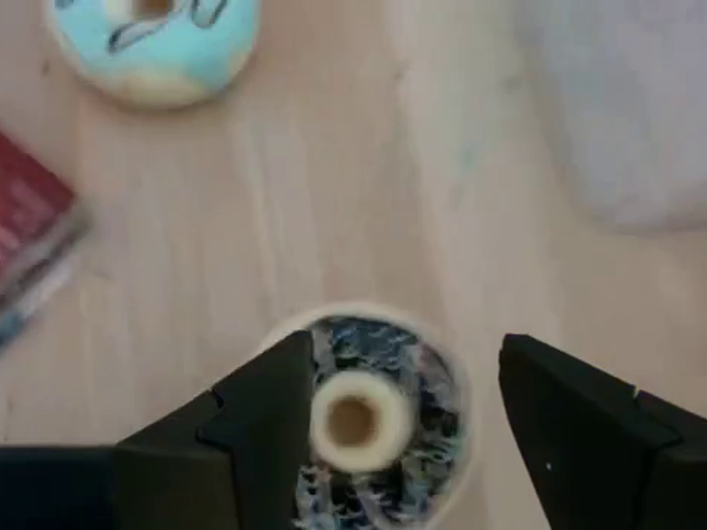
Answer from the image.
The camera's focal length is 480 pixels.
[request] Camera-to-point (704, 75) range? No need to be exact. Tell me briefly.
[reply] The distance between the lens and point (704, 75) is 22 cm.
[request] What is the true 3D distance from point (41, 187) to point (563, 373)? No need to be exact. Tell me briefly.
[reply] distance from point (41, 187) to point (563, 373) is roughly 17 cm
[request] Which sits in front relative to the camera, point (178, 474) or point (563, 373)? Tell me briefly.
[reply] Of the two, point (178, 474) and point (563, 373), the one nearest the camera is point (178, 474).
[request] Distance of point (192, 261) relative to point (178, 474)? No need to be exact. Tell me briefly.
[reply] The actual distance between point (178, 474) and point (192, 261) is close to 14 cm.
